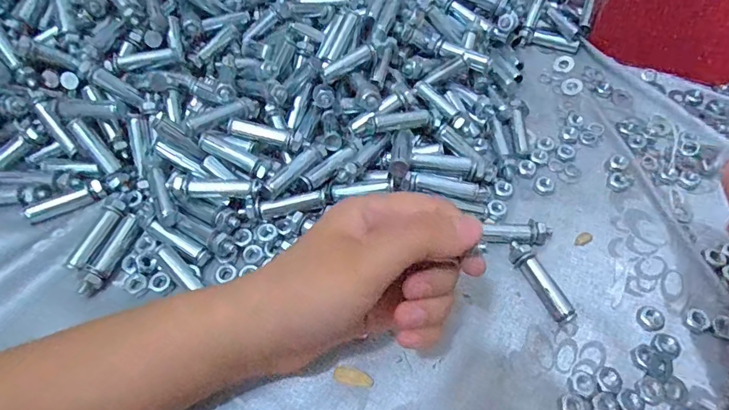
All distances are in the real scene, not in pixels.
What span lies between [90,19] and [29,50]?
0.05 meters

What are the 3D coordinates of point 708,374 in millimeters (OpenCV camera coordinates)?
(190, 93, 251)

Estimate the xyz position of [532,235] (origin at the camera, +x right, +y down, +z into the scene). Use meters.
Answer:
(0.106, 0.019, 0.287)

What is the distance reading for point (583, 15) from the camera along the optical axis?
1.309 feet

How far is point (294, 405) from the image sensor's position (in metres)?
0.24

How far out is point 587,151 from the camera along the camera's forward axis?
0.34 meters

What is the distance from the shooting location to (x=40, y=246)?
11.13 inches

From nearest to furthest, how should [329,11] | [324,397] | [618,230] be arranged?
[324,397] → [618,230] → [329,11]

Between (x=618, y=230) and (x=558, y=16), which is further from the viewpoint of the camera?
(x=558, y=16)

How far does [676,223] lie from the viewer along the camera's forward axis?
0.30 m

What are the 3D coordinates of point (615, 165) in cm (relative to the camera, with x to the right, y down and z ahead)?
(18.2, -2.8, 32.9)

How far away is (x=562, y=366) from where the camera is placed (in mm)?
253

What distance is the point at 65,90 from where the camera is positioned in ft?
1.06

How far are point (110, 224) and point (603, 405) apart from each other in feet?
1.00

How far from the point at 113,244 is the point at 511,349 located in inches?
9.74

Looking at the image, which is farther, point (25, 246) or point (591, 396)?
point (25, 246)

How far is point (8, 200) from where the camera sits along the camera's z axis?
0.30 metres

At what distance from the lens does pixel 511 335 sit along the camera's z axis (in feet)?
0.86

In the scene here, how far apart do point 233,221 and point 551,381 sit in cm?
20.6

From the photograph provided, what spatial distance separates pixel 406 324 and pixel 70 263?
8.27 inches

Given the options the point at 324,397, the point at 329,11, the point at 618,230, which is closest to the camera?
the point at 324,397

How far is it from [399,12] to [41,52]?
0.858 ft

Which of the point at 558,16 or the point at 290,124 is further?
the point at 558,16
